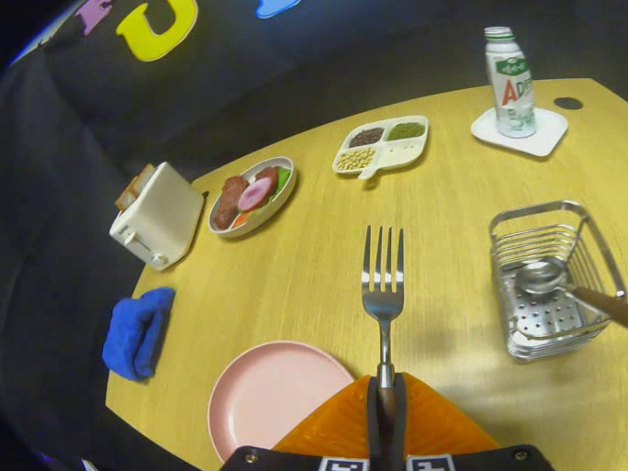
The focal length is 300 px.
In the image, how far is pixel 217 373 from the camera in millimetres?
346

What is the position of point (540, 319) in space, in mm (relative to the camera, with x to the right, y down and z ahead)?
(178, 76, 182)

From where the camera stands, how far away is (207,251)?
56.7 centimetres

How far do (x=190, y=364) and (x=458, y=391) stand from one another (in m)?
0.367

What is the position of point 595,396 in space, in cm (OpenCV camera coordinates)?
(20.1, 13.9, 11.7)

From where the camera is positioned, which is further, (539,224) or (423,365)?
(539,224)

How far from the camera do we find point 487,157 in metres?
0.363

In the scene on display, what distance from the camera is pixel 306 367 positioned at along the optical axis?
27.5 centimetres

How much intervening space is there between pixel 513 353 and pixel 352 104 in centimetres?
68.5

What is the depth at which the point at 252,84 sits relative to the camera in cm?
67.4

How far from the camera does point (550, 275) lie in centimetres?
18.4

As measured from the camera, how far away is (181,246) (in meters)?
0.590

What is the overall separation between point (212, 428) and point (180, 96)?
88.0 centimetres

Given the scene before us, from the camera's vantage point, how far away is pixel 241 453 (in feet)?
0.209

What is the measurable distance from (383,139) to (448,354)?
0.424m

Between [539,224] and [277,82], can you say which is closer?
[539,224]

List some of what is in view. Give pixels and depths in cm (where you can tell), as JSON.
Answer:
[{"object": "blue cloth", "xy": [137, 331], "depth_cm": 42.2}, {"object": "white coaster", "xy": [543, 138], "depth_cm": 32.0}, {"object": "wooden table", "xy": [436, 193], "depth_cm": 36.4}, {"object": "spoon", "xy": [601, 298], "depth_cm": 9.9}, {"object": "wire cutlery holder", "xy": [533, 320]}, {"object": "bottle", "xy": [510, 83], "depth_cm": 28.9}]

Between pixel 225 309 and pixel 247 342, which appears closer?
pixel 247 342
